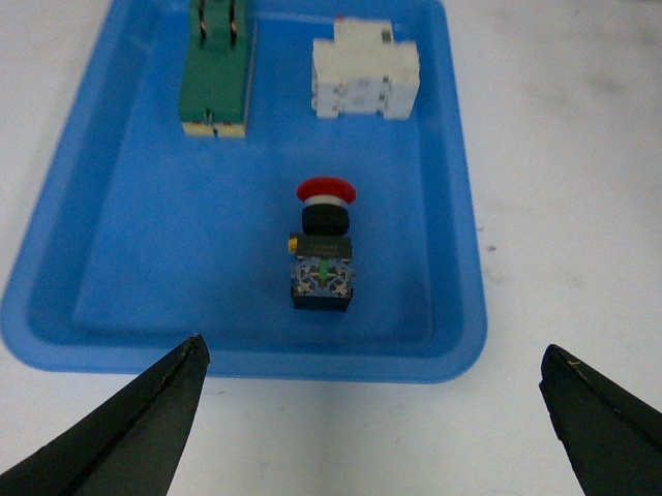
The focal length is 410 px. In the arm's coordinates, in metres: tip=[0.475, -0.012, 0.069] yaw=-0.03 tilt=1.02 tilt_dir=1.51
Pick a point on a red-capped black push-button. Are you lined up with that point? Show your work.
Red-capped black push-button: pixel (323, 259)
Spot straight below the gripper: (325, 417)
Offset right in the picture ≈ -0.005 m
Offset up in the picture ≈ 0.079 m
Picture right, in the arm's axes = (cos(yaw), sin(yaw)) = (cos(-0.03), sin(-0.03)) = (1.000, -0.030)
Picture up, in the arm's axes = (-sin(yaw), cos(yaw)) = (0.030, 1.000)
Move = offset right × picture right + offset up × picture up = -0.005 × (1.000, -0.030) + 0.079 × (0.030, 1.000) = (-0.003, 0.079) m
Target = tip + move = (0.475, -0.012) + (-0.003, 0.079) = (0.472, 0.067) m
Distance to move = √((-0.003)² + 0.079²) = 0.079 m
Lined up (within 0.02 m)? 0.079 ≥ 0.02, so no
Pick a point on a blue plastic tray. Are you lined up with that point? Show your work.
Blue plastic tray: pixel (136, 259)
Spot straight below the gripper: (325, 417)
Offset right in the picture ≈ -0.124 m
Offset up in the picture ≈ 0.090 m
Picture right, in the arm's axes = (cos(yaw), sin(yaw)) = (cos(-0.03), sin(-0.03)) = (1.000, -0.030)
Picture up, in the arm's axes = (-sin(yaw), cos(yaw)) = (0.030, 1.000)
Move = offset right × picture right + offset up × picture up = -0.124 × (1.000, -0.030) + 0.090 × (0.030, 1.000) = (-0.121, 0.094) m
Target = tip + move = (0.475, -0.012) + (-0.121, 0.094) = (0.354, 0.082) m
Distance to move = √((-0.121)² + 0.094²) = 0.153 m
Lined up (within 0.02 m)? 0.153 ≥ 0.02, so no
